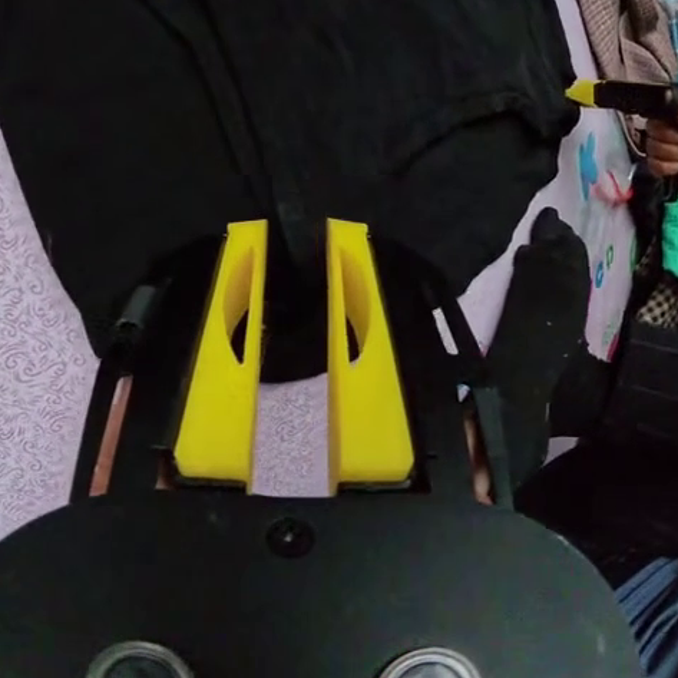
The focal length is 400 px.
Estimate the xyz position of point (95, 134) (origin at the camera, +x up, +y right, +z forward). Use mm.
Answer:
(74, -92, 120)

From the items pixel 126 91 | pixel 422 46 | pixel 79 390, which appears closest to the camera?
pixel 126 91

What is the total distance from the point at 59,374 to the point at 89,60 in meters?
0.129

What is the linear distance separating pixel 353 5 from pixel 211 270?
0.575 ft

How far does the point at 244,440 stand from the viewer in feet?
0.234

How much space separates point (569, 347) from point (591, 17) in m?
0.444

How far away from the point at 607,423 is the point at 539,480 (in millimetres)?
155

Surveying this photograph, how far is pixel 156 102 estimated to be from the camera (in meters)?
0.130

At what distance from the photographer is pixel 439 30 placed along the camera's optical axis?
0.201m

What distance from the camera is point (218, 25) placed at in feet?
0.423

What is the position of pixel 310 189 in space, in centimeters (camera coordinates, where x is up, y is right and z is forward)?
(7.0, -1.3, 18.2)

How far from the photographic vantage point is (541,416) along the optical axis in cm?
31.1

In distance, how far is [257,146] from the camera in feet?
0.530

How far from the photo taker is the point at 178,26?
12.0cm

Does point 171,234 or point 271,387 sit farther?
point 271,387

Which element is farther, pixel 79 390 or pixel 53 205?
pixel 79 390

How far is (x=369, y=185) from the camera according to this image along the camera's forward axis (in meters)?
0.202

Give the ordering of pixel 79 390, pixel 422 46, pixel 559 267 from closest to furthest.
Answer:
pixel 79 390, pixel 422 46, pixel 559 267

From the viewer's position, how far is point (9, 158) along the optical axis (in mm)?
105

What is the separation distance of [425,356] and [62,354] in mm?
141

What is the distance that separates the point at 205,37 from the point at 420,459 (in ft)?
0.559

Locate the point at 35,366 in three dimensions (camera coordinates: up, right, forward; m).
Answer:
(-0.018, -0.122, 0.137)

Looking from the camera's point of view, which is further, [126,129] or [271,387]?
[271,387]
